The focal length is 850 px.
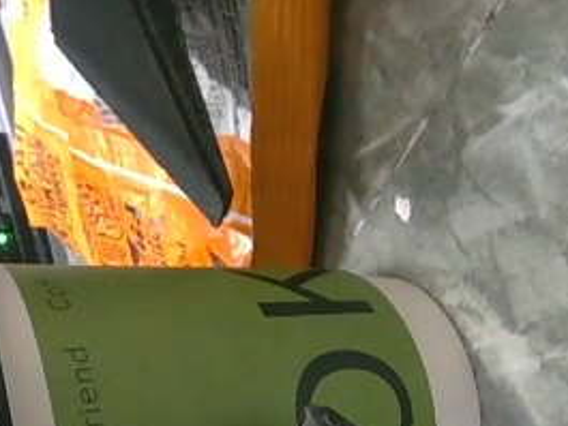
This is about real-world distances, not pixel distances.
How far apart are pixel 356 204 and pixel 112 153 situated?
0.340ft

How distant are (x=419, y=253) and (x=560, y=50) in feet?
0.185

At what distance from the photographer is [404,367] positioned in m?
0.177

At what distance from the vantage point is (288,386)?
0.157m

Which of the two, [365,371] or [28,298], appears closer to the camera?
[28,298]

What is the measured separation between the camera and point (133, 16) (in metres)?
0.194

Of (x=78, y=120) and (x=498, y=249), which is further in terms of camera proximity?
(x=78, y=120)

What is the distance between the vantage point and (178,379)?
5.71 inches

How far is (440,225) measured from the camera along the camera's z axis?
0.636ft

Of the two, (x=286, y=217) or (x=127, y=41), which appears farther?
(x=286, y=217)

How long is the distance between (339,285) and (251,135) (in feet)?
0.173

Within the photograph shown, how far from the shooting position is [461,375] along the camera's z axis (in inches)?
7.26

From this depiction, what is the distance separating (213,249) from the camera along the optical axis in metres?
0.253

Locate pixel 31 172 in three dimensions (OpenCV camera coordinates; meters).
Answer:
(-0.118, -0.019, 0.388)

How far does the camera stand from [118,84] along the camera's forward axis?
0.713 ft

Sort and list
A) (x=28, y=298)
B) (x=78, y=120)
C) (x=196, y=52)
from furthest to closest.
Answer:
(x=78, y=120), (x=196, y=52), (x=28, y=298)

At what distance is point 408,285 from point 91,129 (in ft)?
0.468

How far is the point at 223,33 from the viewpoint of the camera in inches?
8.98

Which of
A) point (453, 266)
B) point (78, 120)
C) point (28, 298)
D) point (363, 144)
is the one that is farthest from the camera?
point (78, 120)

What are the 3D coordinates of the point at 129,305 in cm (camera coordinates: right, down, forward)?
(-2.8, 1.7, 15.1)

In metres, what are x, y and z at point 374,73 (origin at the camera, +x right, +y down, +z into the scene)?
(0.021, -0.033, 0.212)

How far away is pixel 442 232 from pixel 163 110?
0.233 ft
